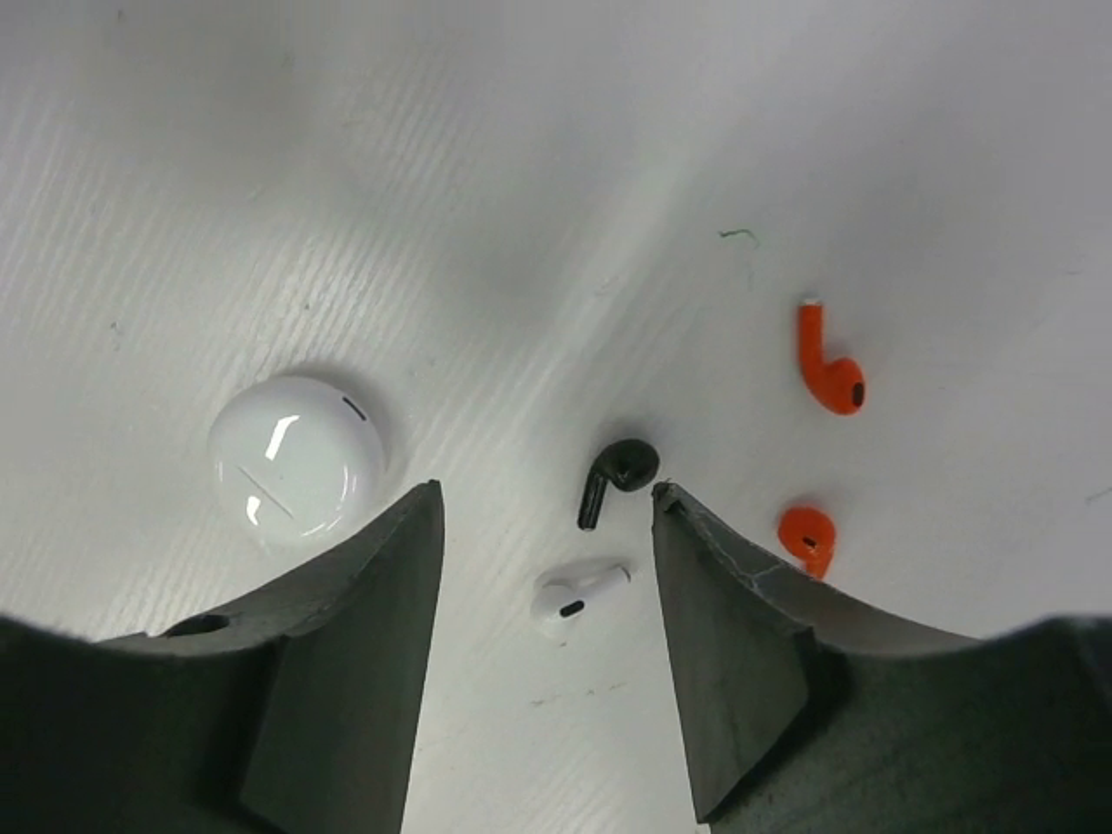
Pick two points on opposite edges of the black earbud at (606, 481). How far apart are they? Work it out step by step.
True size ≈ 2.7 cm
Edges: (580, 503), (650, 446)
Apparent size = √((650 − 580)² + (503 − 446)²) = 90 px
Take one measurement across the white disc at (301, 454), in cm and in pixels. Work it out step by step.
True size ≈ 4.8 cm
Edges: (236, 520), (354, 402)
Apparent size = √((354 − 236)² + (520 − 402)²) = 167 px
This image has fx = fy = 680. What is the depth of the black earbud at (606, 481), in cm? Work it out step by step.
Depth = focal length × true size / apparent size = 680 × 2.7 / 90 = 20.4 cm
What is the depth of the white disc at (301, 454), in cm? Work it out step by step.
Depth = focal length × true size / apparent size = 680 × 4.8 / 167 = 19.5 cm
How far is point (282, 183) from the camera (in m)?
0.180
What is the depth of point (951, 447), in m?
0.195
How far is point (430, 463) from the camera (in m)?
0.202
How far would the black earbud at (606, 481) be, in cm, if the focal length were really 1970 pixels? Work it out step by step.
Depth = focal length × true size / apparent size = 1970 × 2.7 / 90 = 59.1 cm
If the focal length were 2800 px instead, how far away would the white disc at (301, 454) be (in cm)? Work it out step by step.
Depth = focal length × true size / apparent size = 2800 × 4.8 / 167 = 80.5 cm
